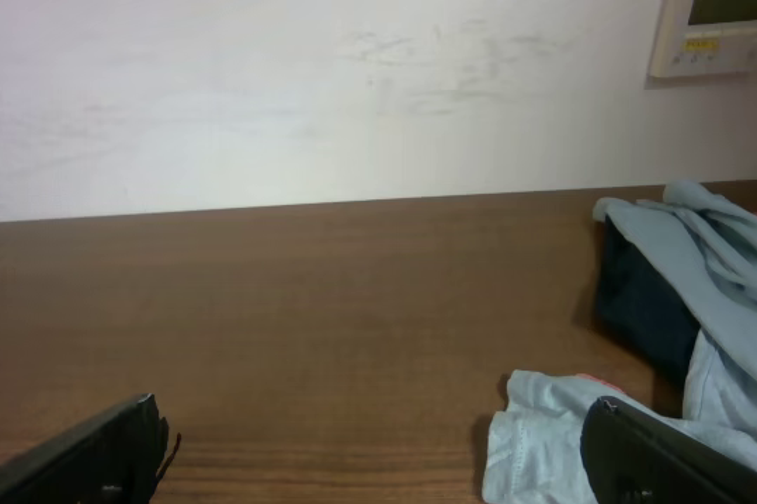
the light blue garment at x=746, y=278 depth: 358 millimeters
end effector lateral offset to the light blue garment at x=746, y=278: right by 296 millimeters
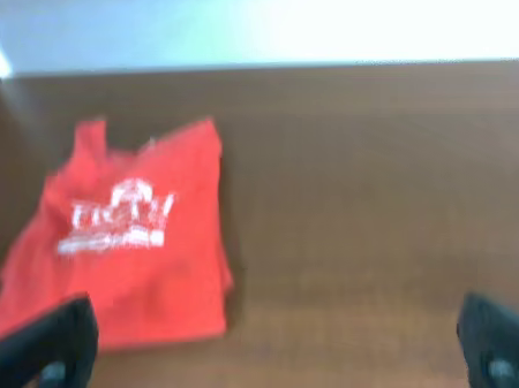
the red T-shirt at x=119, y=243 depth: 317 millimeters
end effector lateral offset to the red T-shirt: left by 136 millimeters
